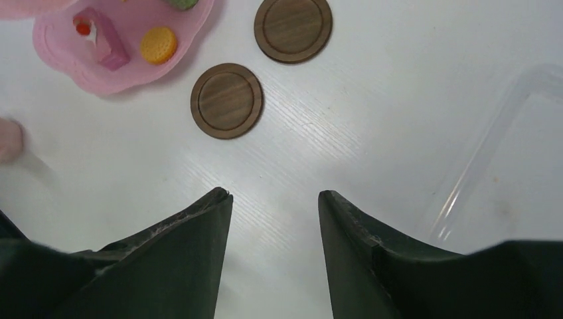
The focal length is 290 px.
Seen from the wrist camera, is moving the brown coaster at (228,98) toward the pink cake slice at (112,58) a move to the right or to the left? left
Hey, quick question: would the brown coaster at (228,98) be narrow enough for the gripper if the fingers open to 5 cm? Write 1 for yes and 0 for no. 0
